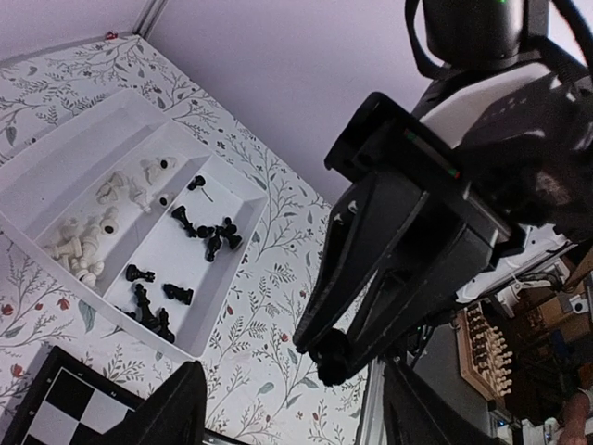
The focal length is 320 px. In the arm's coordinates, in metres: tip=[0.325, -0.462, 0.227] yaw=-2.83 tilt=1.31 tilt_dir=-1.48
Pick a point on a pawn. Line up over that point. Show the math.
Pawn: pixel (183, 296)
Going straight down, the gripper lands at: (136, 416)
Gap right in the picture ≈ 0.018 m
Gap up in the picture ≈ 0.129 m
Picture right, in the arm's axes = (cos(yaw), sin(yaw)) = (cos(-2.83), sin(-2.83)) = (-0.952, -0.307)
Picture up, in the arm's axes = (-sin(yaw), cos(yaw)) = (0.307, -0.952)
Move = gap right * picture right + gap up * picture up = 0.018 * (-0.952, -0.307) + 0.129 * (0.307, -0.952) = (0.022, -0.128) m
Target = tip + move = (0.325, -0.462) + (0.022, -0.128) = (0.347, -0.590) m
Length of the move = sqrt(0.022^2 + (-0.128)^2) = 0.130 m
Lined up before moving (within 0.02 m)? 0.130 >= 0.02, so no
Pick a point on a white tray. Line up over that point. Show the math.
White tray: pixel (50, 183)
Going straight down, the gripper lands at: (136, 416)
Gap right in the picture ≈ -0.165 m
Gap up in the picture ≈ 0.185 m
Picture right, in the arm's axes = (cos(yaw), sin(yaw)) = (cos(-2.83), sin(-2.83)) = (-0.952, -0.307)
Picture up, in the arm's axes = (-sin(yaw), cos(yaw)) = (0.307, -0.952)
Move = gap right * picture right + gap up * picture up = -0.165 * (-0.952, -0.307) + 0.185 * (0.307, -0.952) = (0.214, -0.125) m
Target = tip + move = (0.325, -0.462) + (0.214, -0.125) = (0.539, -0.587) m
Length of the move = sqrt(0.214^2 + (-0.125)^2) = 0.248 m
Lined up before moving (within 0.02 m)? 0.248 >= 0.02, so no
